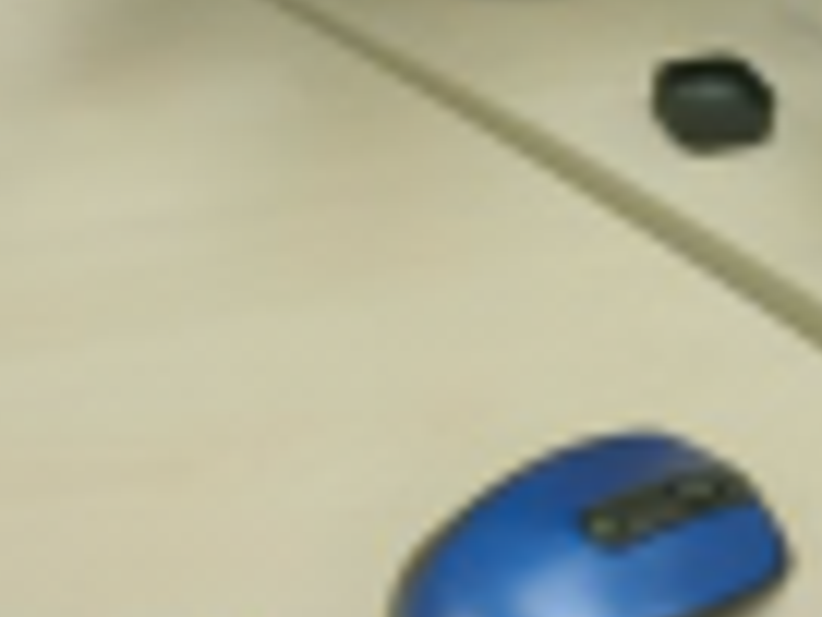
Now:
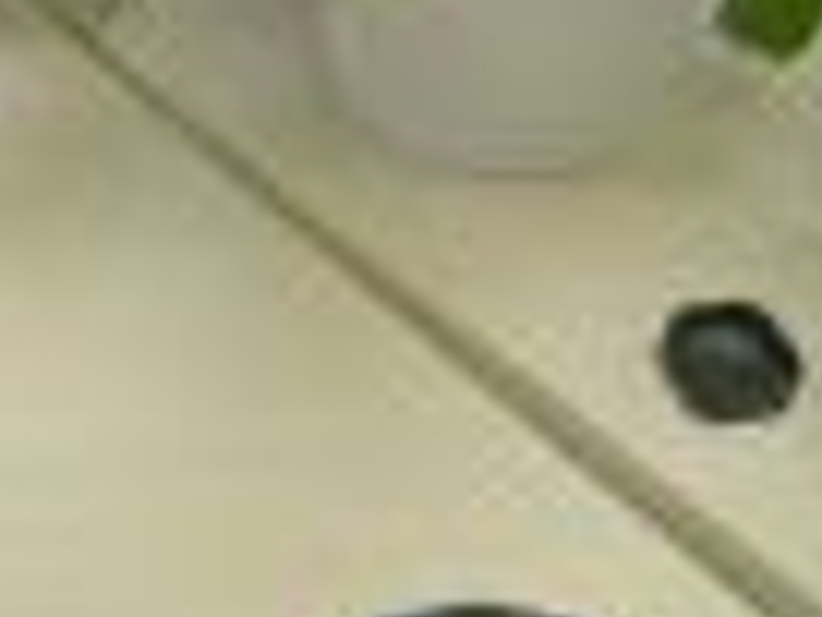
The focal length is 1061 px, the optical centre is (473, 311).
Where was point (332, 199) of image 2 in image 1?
[376, 21]
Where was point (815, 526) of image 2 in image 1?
[791, 226]
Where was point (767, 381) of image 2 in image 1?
[745, 116]
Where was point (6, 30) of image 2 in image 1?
out of view
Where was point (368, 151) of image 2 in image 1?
out of view
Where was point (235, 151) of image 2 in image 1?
out of view
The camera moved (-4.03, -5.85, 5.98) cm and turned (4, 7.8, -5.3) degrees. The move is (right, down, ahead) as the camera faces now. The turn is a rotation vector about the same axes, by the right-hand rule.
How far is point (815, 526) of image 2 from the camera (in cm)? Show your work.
In image 1: (791, 226)
Lens distortion: too large to triangulate
Estimated depth ≈ 29.4 cm
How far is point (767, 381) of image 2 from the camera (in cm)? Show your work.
In image 1: (745, 116)
Lens distortion: too large to triangulate
Estimated depth ≈ 31.4 cm
